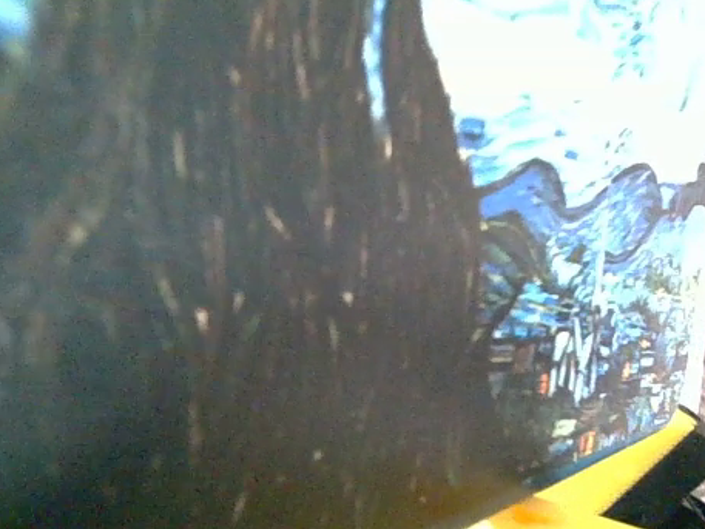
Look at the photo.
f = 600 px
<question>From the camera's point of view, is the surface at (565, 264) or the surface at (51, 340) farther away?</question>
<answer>The surface at (565, 264)</answer>
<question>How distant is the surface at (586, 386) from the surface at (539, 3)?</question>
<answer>Around 5.2 cm</answer>
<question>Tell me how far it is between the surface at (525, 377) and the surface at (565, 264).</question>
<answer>Around 1.5 cm</answer>
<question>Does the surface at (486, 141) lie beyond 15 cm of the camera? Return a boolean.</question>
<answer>False</answer>
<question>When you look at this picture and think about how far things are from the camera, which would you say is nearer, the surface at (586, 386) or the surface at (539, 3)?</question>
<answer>The surface at (539, 3)</answer>
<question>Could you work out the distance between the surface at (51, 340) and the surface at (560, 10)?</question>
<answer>Around 6.1 cm</answer>
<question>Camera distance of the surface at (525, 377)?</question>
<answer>Around 7.4 cm</answer>
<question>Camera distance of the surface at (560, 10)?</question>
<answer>Around 6.7 cm</answer>
